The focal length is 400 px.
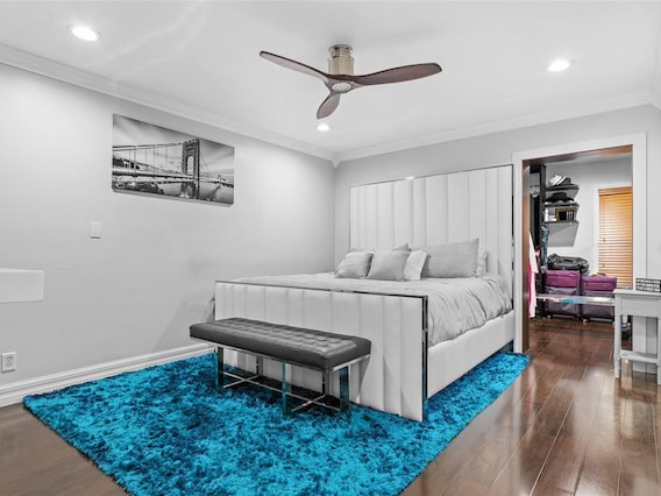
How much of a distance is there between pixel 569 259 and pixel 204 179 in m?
5.48

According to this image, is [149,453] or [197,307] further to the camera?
[197,307]

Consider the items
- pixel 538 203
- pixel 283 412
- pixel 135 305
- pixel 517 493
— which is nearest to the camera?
pixel 517 493

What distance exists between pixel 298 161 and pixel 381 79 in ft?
8.71

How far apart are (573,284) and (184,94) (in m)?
5.63

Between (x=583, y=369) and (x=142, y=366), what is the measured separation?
385 cm

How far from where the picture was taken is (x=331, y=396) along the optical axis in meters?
2.73

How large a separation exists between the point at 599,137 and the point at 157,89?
4022 mm

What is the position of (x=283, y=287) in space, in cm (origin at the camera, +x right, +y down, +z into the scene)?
(-37, 30, 310)

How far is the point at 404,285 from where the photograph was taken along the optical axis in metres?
3.14

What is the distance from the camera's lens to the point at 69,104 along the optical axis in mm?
3073

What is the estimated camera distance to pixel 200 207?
157 inches

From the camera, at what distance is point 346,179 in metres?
5.62

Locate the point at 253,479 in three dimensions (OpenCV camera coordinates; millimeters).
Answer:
(-344, 1024, 1763)

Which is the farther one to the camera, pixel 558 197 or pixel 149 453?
pixel 558 197

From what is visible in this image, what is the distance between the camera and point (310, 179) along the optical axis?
17.5 feet

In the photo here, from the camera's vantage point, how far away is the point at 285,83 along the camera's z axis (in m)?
3.29

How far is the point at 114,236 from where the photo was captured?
10.9 ft

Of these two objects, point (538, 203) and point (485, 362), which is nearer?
point (485, 362)

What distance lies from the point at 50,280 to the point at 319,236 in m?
3.21

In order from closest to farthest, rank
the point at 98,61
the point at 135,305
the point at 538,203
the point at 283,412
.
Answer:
the point at 283,412, the point at 98,61, the point at 135,305, the point at 538,203

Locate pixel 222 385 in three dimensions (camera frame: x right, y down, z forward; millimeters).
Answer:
(-799, 1022, 2946)

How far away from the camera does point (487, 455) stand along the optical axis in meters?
2.01
